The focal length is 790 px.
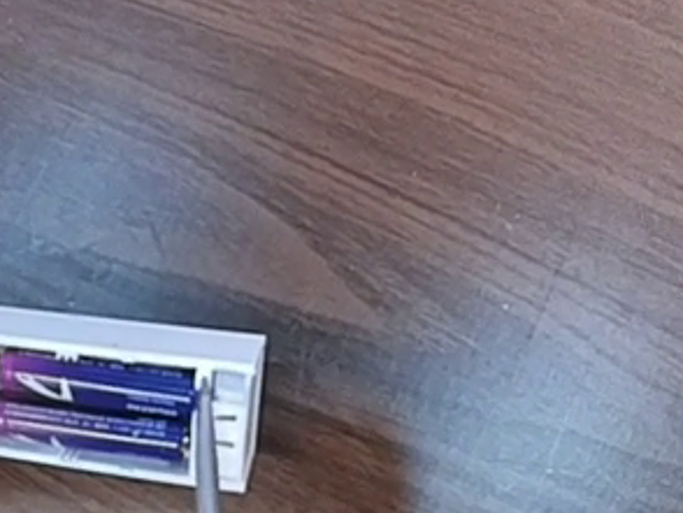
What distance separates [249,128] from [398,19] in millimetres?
50

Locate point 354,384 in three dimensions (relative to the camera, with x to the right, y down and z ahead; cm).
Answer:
(0.3, 2.9, 18.1)

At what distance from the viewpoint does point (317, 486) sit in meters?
0.17

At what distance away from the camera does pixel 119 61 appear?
0.697ft

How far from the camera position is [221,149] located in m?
0.20

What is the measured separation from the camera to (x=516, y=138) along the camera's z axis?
19.2 centimetres

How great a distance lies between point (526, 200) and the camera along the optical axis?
0.615ft

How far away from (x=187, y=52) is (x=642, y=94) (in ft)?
0.40

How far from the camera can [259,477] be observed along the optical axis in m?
0.18

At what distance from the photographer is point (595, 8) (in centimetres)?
19.9

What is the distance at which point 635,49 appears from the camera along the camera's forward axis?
195 mm

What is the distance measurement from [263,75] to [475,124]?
5.7 cm

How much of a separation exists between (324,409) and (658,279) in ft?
0.28

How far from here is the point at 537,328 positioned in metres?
0.18

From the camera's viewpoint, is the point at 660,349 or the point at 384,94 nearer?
the point at 660,349

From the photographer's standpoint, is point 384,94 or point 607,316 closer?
point 607,316

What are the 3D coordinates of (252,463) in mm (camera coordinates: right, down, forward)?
(-20, 48, 178)

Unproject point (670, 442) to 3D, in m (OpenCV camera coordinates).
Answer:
(0.077, 0.041, 0.168)

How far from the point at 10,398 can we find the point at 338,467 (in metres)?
0.07

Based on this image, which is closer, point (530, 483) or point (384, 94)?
point (530, 483)

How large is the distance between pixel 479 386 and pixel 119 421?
0.08 meters
